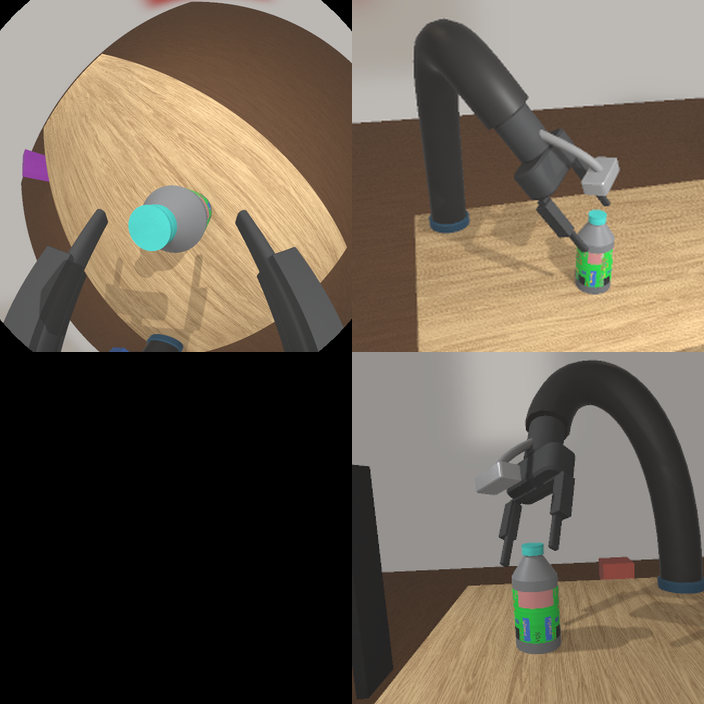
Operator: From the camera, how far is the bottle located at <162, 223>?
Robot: I'd estimate 3 inches.
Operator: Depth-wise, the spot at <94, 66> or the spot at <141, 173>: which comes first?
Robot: The spot at <141, 173> sits closer.
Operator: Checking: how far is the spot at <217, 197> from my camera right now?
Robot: The camera is 8 inches from the spot at <217, 197>.
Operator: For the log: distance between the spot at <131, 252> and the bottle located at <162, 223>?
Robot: About 8 inches apart.
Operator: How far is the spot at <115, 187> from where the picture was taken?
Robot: About 11 inches.
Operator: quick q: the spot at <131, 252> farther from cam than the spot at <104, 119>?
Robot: nope
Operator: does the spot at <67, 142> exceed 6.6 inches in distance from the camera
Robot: yep
